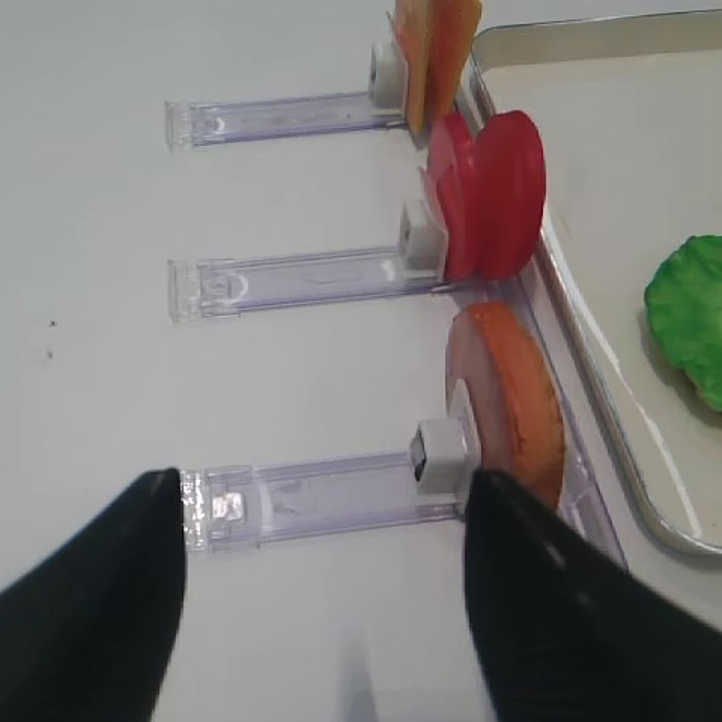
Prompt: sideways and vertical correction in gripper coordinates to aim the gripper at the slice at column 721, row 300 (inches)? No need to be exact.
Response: Shift 8 inches right and 2 inches down.

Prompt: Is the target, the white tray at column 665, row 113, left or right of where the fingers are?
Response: I'd say right.

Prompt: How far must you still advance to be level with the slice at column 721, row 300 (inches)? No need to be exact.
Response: Still 10 inches.

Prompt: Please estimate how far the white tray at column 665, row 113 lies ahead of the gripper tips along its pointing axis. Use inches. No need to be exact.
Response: 15 inches from the fingertips.

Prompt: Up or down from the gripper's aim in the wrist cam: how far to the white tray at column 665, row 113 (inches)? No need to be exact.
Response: Target offset 1 inch up.

